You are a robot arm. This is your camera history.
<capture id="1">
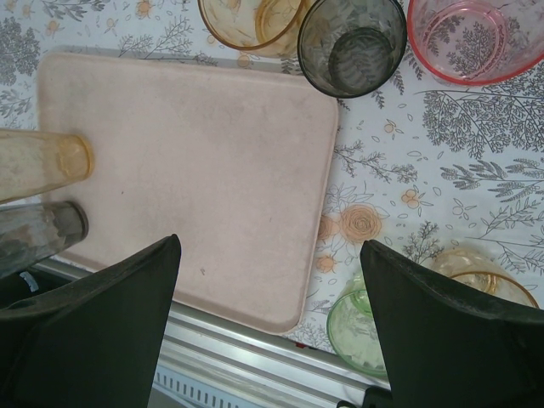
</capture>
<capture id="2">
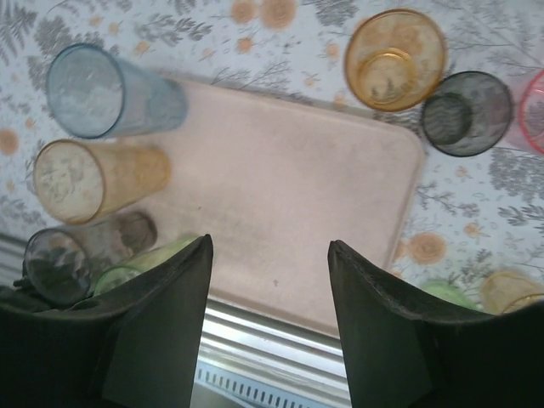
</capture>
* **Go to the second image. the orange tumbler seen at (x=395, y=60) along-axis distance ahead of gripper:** 27.2 cm
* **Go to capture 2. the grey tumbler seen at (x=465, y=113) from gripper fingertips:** 31.4 cm
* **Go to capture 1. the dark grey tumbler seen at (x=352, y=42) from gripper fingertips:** 22.6 cm
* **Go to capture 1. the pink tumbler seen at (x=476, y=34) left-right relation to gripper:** right
